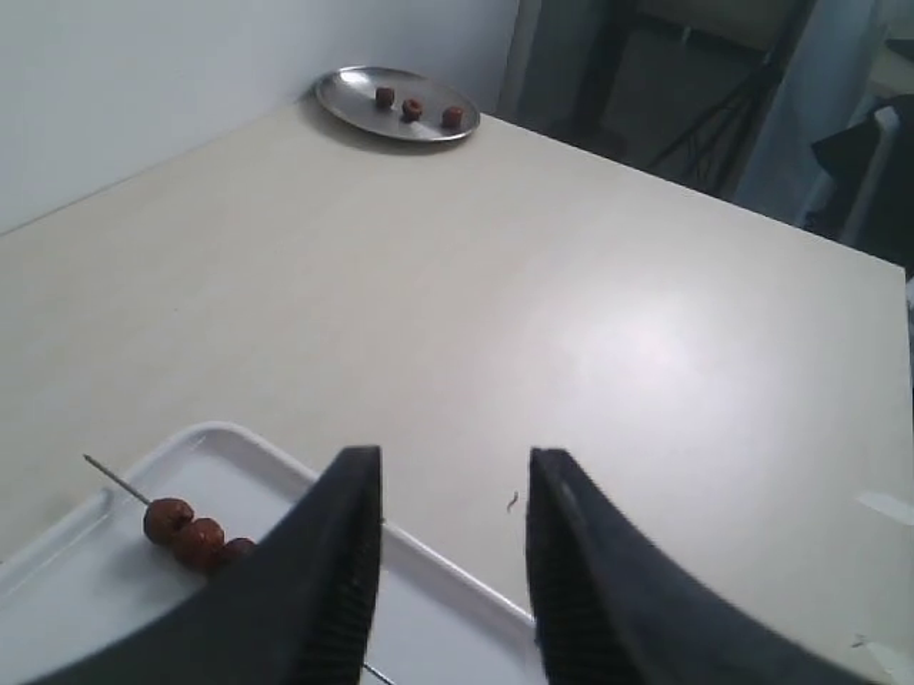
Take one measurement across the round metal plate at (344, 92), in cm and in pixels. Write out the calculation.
True span ≈ 21.0 cm
Edges: (316, 84), (478, 124)
Apparent span = √((478 - 316)² + (124 - 84)²) = 167 px
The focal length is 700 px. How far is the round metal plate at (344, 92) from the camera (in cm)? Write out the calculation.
Distance from the camera = focal length · true span / apparent span = 700 · 21.0 / 167 = 88.0 cm
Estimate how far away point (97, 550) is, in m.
0.372
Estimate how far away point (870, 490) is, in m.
0.498
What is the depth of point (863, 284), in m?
0.718
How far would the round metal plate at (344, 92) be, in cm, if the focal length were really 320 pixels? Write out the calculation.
Distance from the camera = focal length · true span / apparent span = 320 · 21.0 / 167 = 40.2 cm
